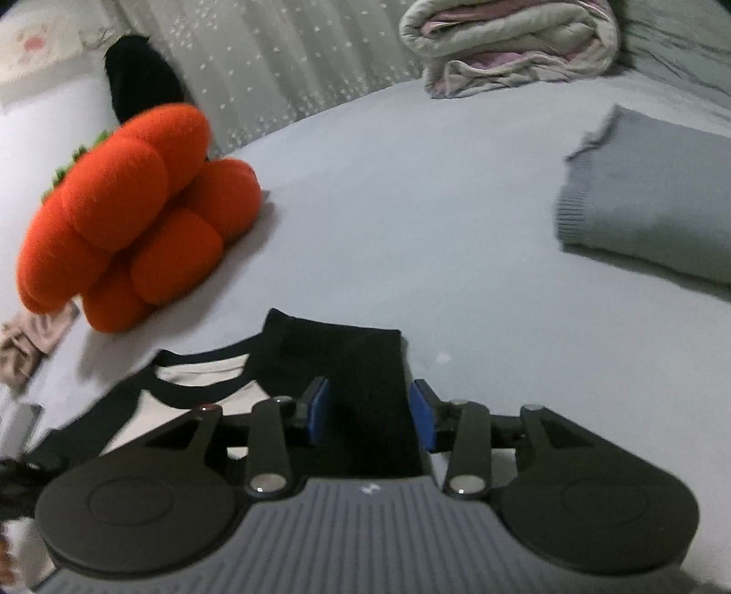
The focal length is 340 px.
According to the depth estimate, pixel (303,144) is 755 mm from the camera.
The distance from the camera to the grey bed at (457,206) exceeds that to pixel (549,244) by 78 mm.
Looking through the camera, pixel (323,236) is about 342 mm away.
